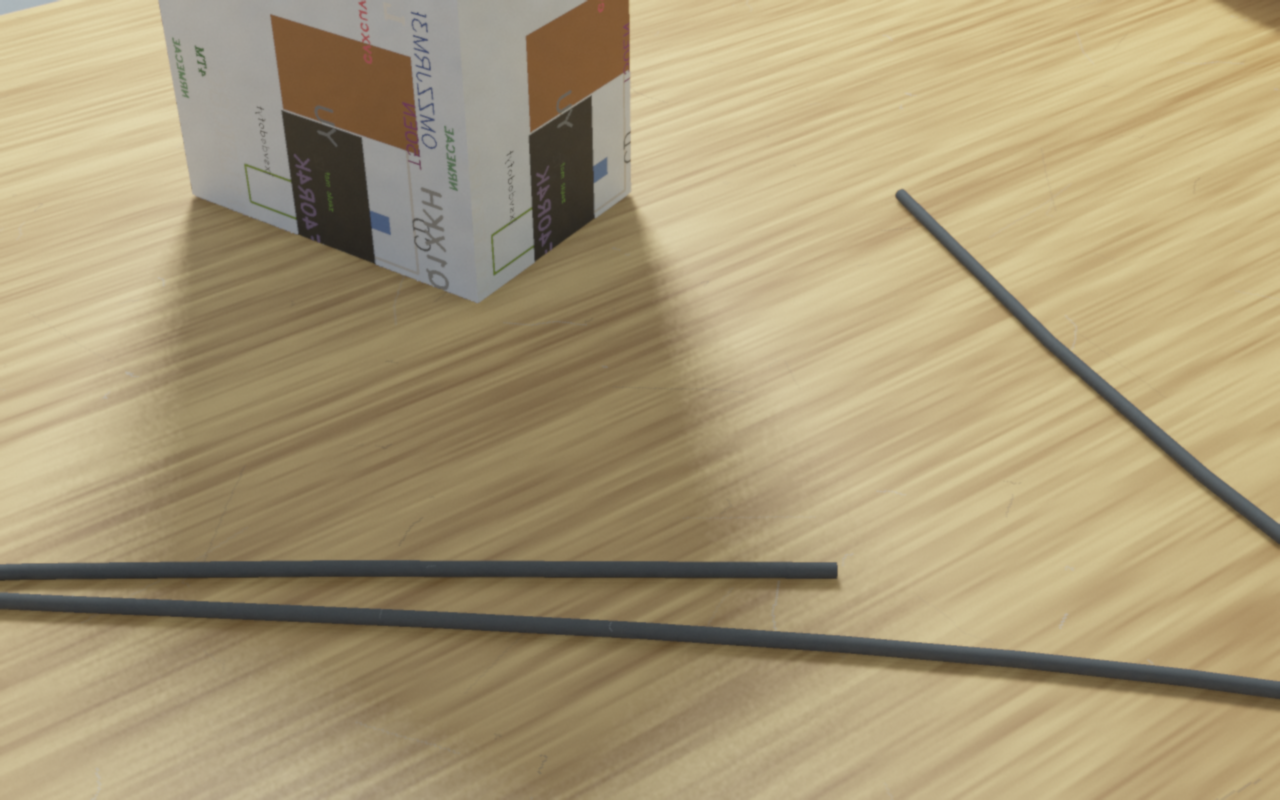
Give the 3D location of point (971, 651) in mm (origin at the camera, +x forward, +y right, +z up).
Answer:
(296, 56, -43)

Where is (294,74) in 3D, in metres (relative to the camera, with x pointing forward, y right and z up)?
(0.386, -0.076, 0.072)

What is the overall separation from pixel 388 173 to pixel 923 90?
0.540 ft

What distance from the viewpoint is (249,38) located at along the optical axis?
1.274ft

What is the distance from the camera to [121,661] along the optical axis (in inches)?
11.77

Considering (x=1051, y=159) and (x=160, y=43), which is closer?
(x=1051, y=159)

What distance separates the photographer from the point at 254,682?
295mm

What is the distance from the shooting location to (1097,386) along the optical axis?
1.178ft

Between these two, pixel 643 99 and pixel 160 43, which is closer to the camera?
pixel 643 99

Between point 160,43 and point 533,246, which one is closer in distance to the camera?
point 533,246

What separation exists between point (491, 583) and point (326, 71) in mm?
129

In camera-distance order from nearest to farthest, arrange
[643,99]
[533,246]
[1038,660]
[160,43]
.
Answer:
[1038,660], [533,246], [643,99], [160,43]

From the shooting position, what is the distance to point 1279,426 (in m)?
0.352

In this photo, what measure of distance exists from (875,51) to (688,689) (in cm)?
25.8

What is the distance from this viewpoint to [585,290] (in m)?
0.394

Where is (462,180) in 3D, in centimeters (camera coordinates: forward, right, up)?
(37.2, -3.8, 4.7)

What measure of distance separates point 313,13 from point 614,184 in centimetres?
8.6

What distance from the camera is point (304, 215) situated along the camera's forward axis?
16.08 inches

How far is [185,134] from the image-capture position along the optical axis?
0.419m

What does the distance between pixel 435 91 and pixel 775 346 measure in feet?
0.294

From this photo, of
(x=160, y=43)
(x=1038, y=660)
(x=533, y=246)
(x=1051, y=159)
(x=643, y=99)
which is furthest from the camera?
(x=160, y=43)

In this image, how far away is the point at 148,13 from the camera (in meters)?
0.520

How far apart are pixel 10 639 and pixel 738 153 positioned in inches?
8.77
